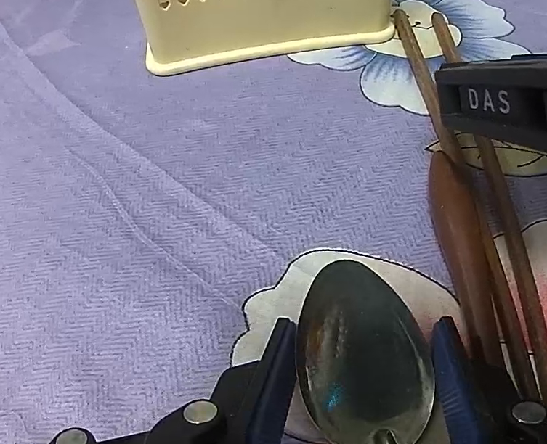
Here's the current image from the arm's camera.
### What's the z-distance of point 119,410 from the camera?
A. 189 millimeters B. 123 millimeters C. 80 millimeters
B

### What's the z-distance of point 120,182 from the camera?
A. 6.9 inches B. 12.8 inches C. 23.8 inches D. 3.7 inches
A

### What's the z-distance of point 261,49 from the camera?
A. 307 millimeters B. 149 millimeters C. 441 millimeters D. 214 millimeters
D

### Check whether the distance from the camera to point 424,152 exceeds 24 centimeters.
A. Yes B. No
B

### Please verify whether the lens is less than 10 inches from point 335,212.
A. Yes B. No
A

